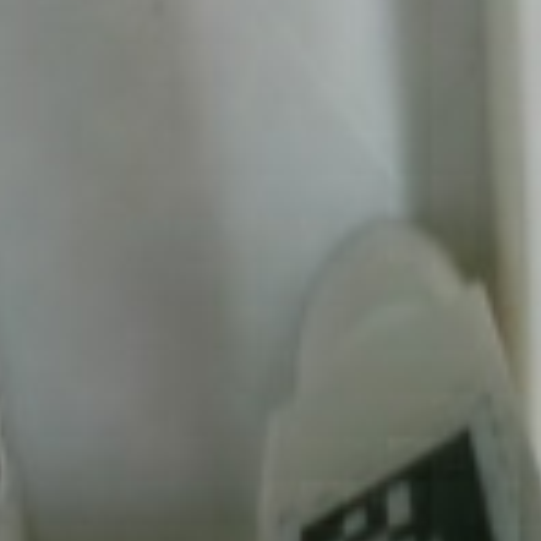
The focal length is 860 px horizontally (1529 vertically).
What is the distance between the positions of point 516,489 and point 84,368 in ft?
0.292

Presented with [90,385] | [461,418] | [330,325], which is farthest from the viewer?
[90,385]

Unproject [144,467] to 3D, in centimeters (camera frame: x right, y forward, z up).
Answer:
(-2.2, 15.6, -2.0)

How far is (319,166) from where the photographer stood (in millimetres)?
146

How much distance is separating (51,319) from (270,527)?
6.6cm

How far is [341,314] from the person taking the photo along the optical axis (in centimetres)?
12.9

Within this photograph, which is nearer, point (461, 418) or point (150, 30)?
point (461, 418)

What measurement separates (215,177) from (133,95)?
0.048 ft

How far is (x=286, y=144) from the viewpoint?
0.477 feet

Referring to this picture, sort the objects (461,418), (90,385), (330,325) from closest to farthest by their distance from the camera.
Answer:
(461,418) → (330,325) → (90,385)

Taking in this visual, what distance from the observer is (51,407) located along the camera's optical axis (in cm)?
15.5

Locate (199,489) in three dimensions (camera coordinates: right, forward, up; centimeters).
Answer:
(-1.3, 15.6, -2.2)

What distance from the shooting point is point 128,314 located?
5.97 inches

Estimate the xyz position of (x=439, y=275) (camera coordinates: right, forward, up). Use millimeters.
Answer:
(26, 131, 0)

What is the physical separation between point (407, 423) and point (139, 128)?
0.063m

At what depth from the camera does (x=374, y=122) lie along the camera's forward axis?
144 millimetres

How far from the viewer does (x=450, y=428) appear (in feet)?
0.317

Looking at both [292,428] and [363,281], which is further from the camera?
[363,281]

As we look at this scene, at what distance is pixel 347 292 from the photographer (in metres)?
0.133

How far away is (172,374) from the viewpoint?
153mm

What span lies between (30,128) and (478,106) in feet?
0.239

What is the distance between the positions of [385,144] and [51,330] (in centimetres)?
5.9
